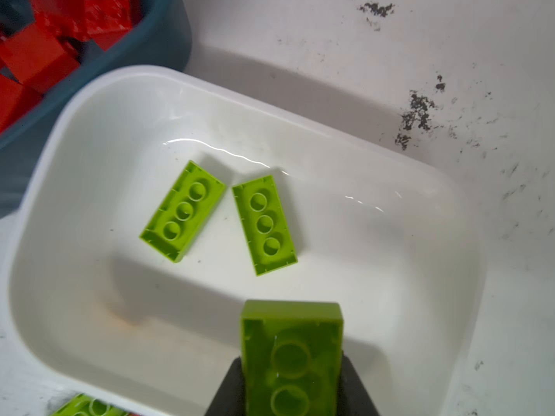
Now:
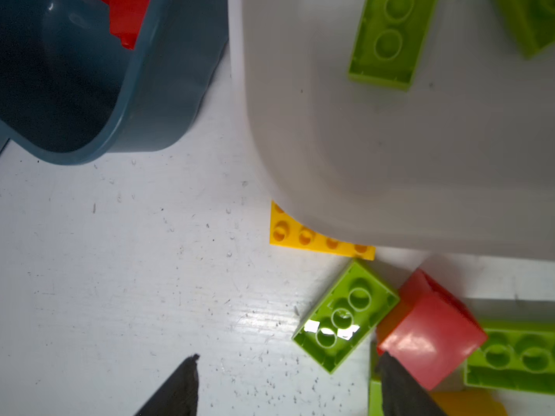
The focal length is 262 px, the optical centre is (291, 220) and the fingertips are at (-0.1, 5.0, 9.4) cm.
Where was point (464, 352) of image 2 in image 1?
out of view
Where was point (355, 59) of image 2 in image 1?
[148, 230]
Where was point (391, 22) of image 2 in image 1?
[177, 218]
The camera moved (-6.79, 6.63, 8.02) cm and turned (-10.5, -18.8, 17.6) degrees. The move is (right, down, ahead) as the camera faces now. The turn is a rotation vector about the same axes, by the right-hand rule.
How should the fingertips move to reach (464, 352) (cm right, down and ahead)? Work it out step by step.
Same point in image 1: out of view, so can't triangulate
Estimated depth ≈ 12.1 cm
Right of the camera ≈ 8.0 cm
Down from the camera ≈ 5.8 cm
Offset = (right, down, depth) − fingertips = (8.0, 5.8, 12.1) − (-0.1, 5.0, 9.4) = (8.1, 0.8, 2.7) cm
Is that point where the fingertips would close? no
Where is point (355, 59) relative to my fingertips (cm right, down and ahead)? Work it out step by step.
Same point in image 1: (148, 230)
Lens distortion: small
Without the rotation = (148, 230) rotated by (10.5, 18.8, -17.6) degrees = (246, 210)
Disparity in y = 210 − 59 = 151 px
Pixels from centre = 210 − 220 = -10 px
Depth = (focal length × move down − pixels from centre × move ahead) / disparity = (262 × 6.63 − (-10) × 8.02) / 151 = (1737.06 − (-80.2)) / 151 = 1817.26 / 151 = 12.0 cm
Right of the camera ≈ 3.0 cm
Down from the camera ≈ -6.9 cm
Offset = (right, down, depth) − fingertips = (3.0, -6.9, 12.0) − (-0.1, 5.0, 9.4) = (3.1, -11.9, 2.6) cm
Is that point where the fingertips would close? no
